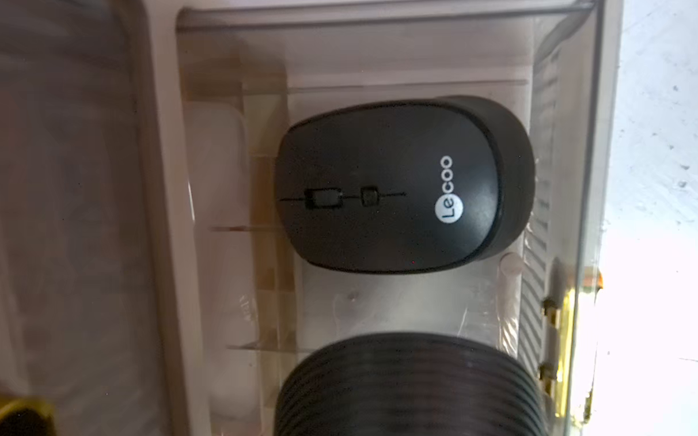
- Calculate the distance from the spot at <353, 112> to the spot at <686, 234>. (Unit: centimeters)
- 14.5cm
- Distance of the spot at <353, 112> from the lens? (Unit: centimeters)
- 13.9cm
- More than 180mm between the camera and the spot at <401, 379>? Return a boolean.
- false
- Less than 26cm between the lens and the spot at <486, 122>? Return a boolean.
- true
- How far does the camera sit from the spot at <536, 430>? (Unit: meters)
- 0.073m
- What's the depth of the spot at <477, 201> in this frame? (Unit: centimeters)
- 12.6cm
